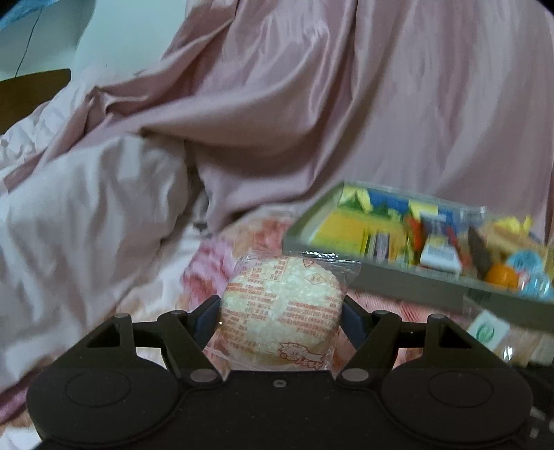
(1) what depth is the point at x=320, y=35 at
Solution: 327 mm
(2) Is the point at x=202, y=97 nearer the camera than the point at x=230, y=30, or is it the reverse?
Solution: The point at x=202, y=97
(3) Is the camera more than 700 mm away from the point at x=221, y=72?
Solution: No
